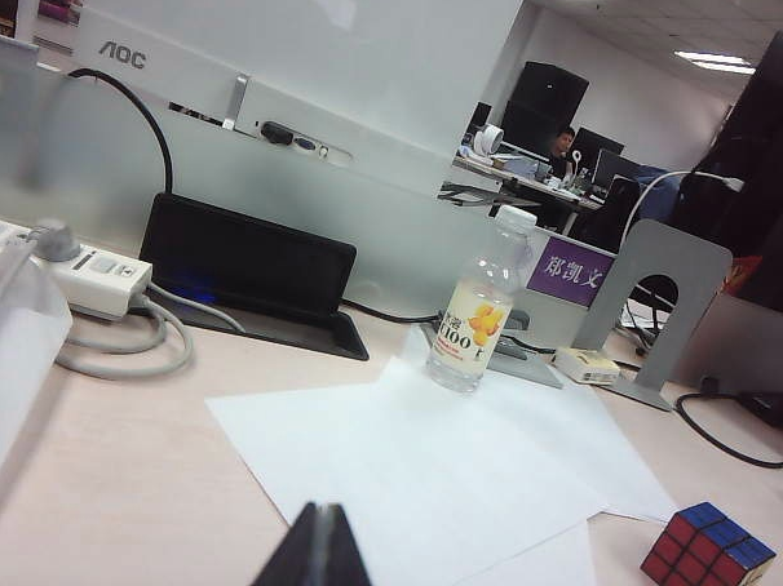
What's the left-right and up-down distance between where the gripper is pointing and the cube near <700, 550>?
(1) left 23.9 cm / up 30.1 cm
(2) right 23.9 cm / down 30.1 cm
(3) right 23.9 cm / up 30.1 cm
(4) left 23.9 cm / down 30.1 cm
(2) right 23.9 cm / down 30.1 cm
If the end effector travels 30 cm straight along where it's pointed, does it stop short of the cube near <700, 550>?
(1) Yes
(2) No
(2) No
